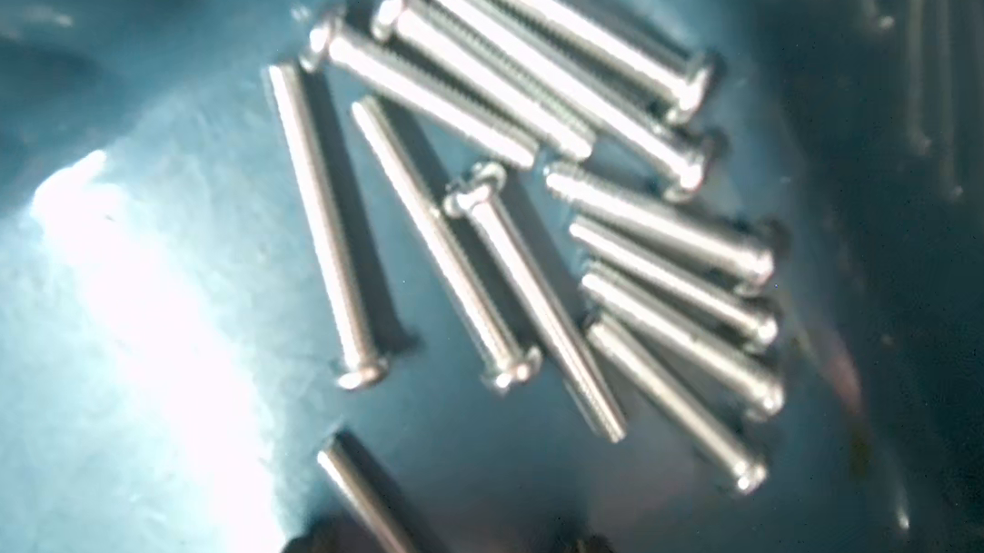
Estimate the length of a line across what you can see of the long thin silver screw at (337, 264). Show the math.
Real size ≈ 4.4 cm
Edges: (292, 64), (366, 386)
Apparent size = √((366 − 292)² + (386 − 64)²) = 330 px
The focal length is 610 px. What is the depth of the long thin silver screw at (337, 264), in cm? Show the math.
Distance from the camera = focal length × real size / apparent size = 610 × 4.4 / 330 = 8.1 cm
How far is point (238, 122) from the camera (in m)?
0.085
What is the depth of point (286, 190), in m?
0.087
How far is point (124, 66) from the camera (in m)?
0.080
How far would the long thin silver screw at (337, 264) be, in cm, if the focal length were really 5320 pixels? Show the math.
Distance from the camera = focal length × real size / apparent size = 5320 × 4.4 / 330 = 70.9 cm
